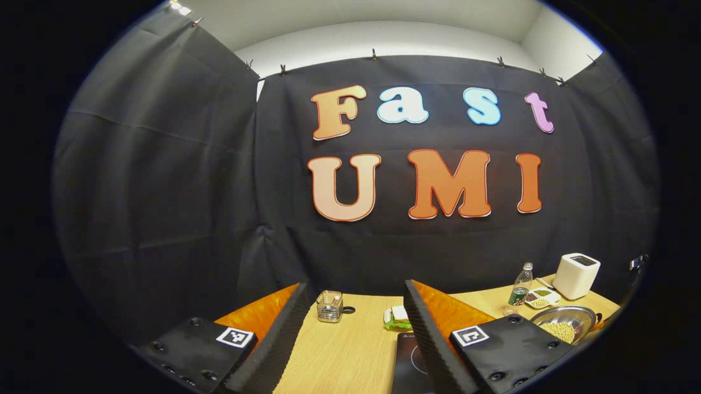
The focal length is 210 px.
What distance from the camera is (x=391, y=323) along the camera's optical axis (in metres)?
0.499

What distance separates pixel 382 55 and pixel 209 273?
1413 millimetres

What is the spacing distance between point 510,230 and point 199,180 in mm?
1199

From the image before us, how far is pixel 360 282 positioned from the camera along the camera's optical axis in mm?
804

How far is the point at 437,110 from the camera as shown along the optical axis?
2.357ft

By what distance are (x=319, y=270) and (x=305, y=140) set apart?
0.658 m

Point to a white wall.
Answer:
[383,35]

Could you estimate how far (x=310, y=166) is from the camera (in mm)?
837

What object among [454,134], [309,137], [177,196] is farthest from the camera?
[309,137]

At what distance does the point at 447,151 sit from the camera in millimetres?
710

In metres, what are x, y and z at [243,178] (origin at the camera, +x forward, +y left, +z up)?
(0.790, 0.461, 0.090)

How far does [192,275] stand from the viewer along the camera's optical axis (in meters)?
0.454

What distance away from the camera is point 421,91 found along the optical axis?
73.4 centimetres

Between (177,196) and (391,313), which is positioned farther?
(391,313)

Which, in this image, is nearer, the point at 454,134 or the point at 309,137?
the point at 454,134

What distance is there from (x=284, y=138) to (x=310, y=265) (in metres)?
0.677

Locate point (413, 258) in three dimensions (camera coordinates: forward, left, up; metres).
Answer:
(0.750, -0.247, -0.278)

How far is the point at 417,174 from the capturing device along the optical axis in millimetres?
737
